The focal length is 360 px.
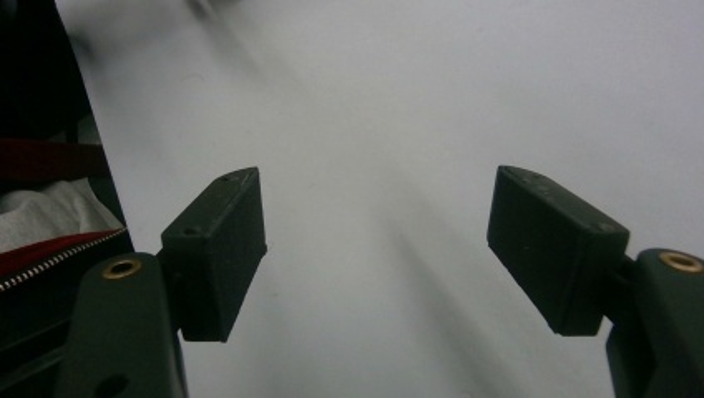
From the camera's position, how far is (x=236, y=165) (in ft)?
0.712

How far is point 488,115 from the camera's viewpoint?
194mm

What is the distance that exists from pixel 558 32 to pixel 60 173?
401 mm

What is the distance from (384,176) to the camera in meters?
0.190

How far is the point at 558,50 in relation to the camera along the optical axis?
20.5 centimetres

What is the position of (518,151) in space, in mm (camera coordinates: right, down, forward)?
(84, -23, 180)

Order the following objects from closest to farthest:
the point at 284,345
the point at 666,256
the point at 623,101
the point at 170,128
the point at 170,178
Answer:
the point at 666,256
the point at 284,345
the point at 623,101
the point at 170,178
the point at 170,128

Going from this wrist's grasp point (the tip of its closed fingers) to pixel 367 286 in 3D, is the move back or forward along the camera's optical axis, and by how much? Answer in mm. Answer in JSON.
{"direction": "forward", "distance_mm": 51}

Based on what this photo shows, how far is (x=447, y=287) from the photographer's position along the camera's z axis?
0.155 m

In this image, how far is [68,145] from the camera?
33.0 centimetres

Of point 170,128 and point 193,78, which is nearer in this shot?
point 170,128

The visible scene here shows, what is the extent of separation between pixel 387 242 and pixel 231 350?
86 millimetres

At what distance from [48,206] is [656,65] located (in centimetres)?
40.6

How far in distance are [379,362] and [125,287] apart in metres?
0.110

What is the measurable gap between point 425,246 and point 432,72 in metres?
0.112

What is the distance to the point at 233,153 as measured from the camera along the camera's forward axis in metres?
0.222

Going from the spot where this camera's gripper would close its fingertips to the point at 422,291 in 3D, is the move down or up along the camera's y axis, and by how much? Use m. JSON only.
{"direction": "down", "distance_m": 0.034}

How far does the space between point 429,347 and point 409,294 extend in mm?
23

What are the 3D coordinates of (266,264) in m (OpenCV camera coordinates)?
(-0.042, 0.033, 0.180)

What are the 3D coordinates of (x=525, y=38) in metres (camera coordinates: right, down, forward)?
(0.104, -0.096, 0.215)

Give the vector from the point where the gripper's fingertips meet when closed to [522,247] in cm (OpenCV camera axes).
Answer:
(3.4, 0.6, -2.2)

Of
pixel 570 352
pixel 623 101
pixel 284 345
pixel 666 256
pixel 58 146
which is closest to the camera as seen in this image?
pixel 666 256

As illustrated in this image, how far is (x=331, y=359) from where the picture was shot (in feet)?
0.496

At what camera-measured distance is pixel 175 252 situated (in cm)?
6.9

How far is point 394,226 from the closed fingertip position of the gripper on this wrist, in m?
0.064

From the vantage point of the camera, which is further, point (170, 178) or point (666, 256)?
point (170, 178)

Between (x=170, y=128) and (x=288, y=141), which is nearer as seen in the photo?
(x=288, y=141)
